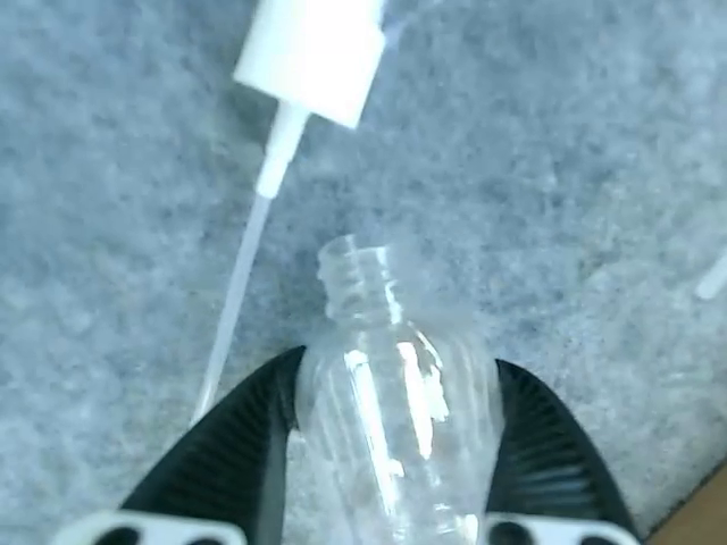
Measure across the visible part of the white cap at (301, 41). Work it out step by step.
Actual size ≈ 2.2 cm
Endpoints: (252, 24), (376, 68)
Size in pixels = √((376 − 252)² + (68 − 24)²) = 132 px
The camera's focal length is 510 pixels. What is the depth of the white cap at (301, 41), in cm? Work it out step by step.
Depth = focal length × actual size / size in pixels = 510 × 2.2 / 132 = 8.5 cm
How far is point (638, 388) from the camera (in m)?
0.134
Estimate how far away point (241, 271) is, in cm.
11.3
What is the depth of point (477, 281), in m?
0.120
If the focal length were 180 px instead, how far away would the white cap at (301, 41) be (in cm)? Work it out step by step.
Depth = focal length × actual size / size in pixels = 180 × 2.2 / 132 = 3.0 cm
